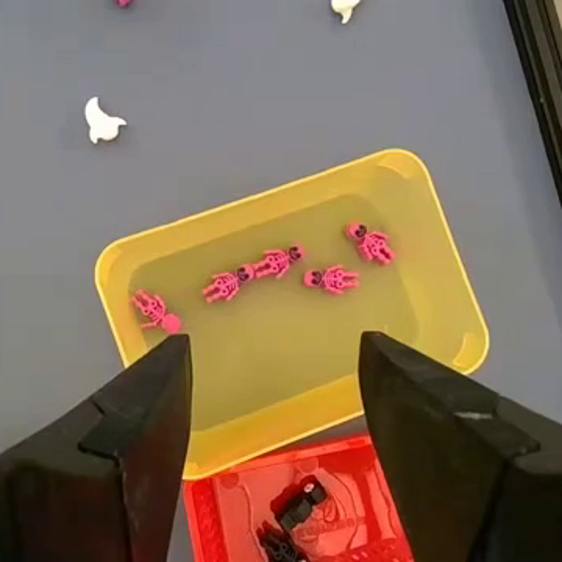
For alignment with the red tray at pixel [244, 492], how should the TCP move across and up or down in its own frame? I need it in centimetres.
0.1 cm right, 17.9 cm down
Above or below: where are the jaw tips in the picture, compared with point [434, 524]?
above
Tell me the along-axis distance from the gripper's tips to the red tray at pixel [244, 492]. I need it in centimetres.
15.3 cm
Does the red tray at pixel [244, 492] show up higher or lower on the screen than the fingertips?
lower
